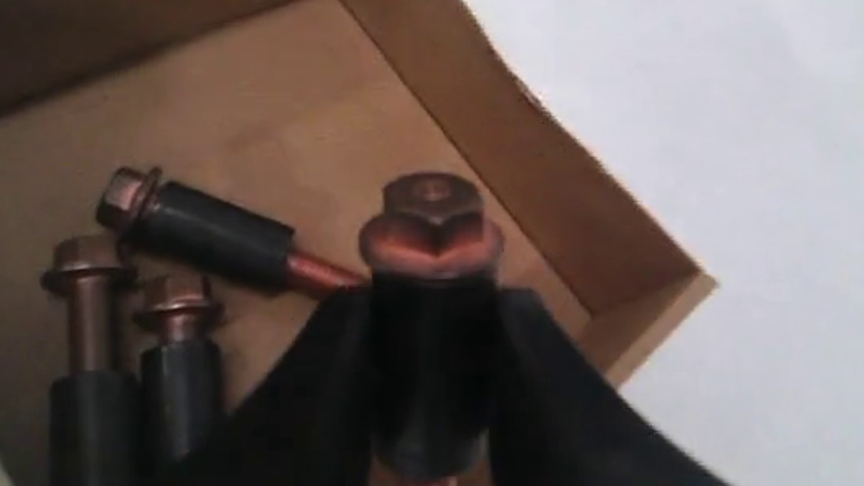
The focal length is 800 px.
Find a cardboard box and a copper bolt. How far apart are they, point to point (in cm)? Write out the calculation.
Cardboard box: at (266, 44), depth ≈ 24.1 cm
Copper bolt: at (88, 273), depth ≈ 18.3 cm
Gap across the image ≈ 6.4 cm
Depth gap = 24.1 - 18.3 = 5.8 cm
Straight-line distance = sqrt(gap across the image^2 + depth gap^2) = sqrt(6.4^2 + 5.8^2) = 8.6 cm
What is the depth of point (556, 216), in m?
0.23
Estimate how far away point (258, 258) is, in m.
0.19
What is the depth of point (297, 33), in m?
0.25
